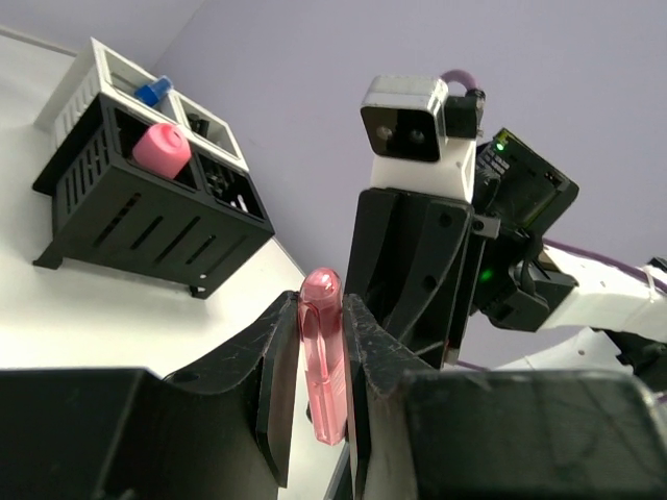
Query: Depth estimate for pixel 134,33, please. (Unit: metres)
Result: 0.738 m
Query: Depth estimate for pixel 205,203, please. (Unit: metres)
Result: 0.384 m
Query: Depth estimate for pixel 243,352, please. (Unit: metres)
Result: 0.089 m
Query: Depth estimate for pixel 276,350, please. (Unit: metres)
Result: 0.092 m
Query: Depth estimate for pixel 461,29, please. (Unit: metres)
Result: 0.671 m
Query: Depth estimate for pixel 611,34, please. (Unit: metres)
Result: 0.607 m
